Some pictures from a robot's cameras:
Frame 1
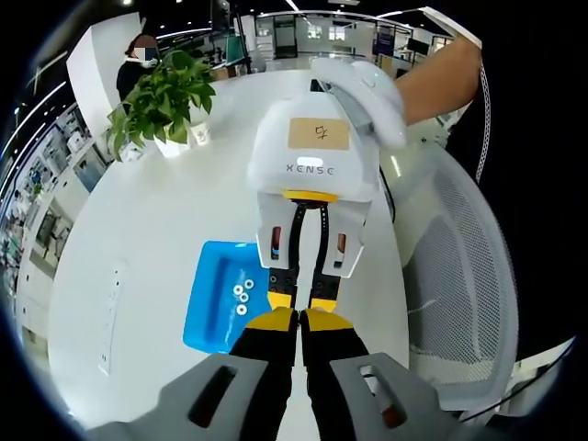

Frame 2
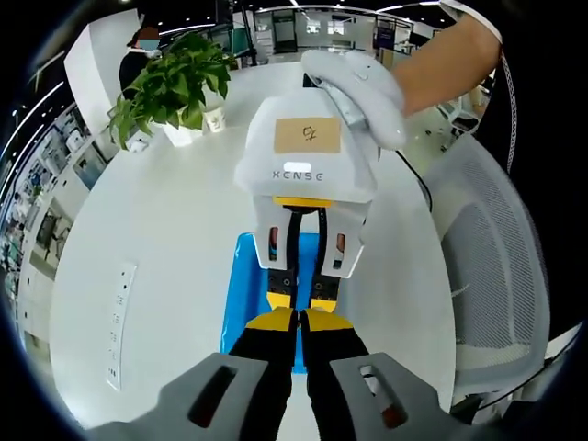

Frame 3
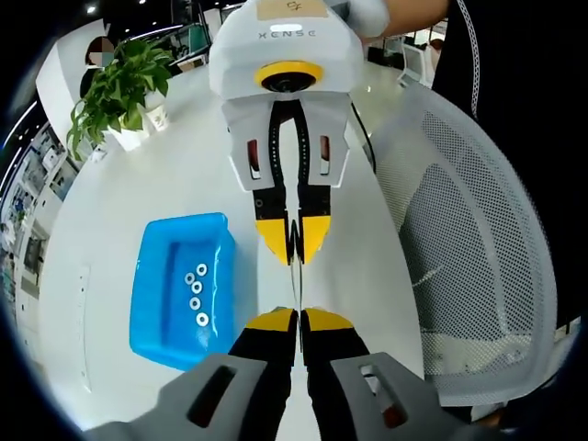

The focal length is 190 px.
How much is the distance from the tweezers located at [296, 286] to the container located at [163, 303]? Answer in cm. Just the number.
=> 17.5
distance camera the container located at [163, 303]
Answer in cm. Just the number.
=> 19.0
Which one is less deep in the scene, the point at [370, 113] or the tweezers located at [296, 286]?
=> tweezers located at [296, 286]
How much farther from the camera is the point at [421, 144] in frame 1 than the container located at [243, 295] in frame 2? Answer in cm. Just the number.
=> 151.2
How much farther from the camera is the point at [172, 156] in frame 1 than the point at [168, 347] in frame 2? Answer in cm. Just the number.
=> 33.8
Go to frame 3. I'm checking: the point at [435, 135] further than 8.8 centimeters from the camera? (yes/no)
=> yes
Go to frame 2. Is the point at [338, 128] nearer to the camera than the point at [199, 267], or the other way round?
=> point at [338, 128]
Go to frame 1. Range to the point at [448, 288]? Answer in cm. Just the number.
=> 22.2
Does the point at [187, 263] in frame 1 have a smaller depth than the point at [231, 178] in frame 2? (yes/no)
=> yes
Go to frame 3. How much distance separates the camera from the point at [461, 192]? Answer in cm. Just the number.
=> 18.4
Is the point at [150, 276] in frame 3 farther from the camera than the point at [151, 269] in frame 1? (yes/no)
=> no
